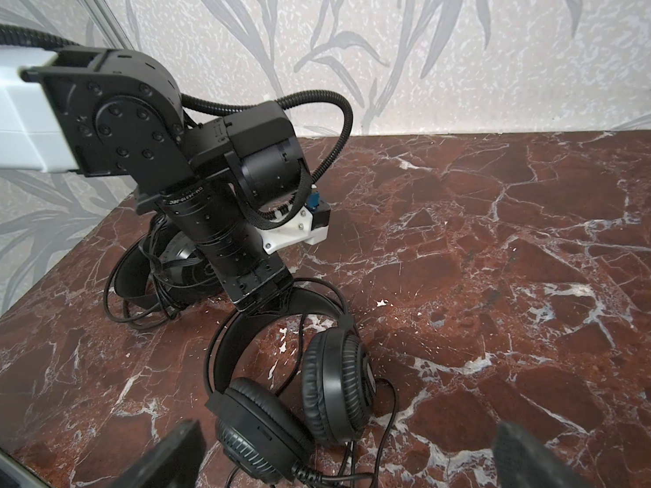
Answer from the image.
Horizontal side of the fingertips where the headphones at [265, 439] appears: left
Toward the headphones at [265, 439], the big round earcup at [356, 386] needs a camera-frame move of 75 mm left, 40 mm down and 3 mm back.
